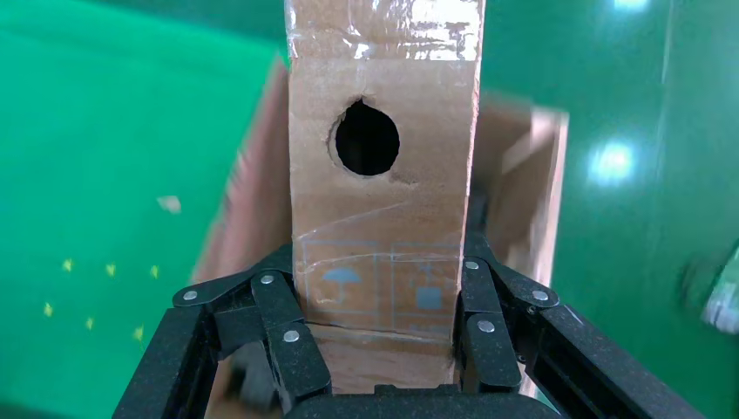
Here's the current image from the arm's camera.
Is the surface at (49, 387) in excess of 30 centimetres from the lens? Yes
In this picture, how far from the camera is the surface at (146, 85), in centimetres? Looks like 52.4 centimetres.
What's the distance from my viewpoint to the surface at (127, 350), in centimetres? It's 50.7 centimetres away.
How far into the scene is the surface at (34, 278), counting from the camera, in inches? Somewhere near 20.0 inches.
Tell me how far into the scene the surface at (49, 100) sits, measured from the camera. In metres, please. 0.522 metres.
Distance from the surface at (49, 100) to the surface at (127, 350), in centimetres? Roughly 36.1 centimetres in a straight line.
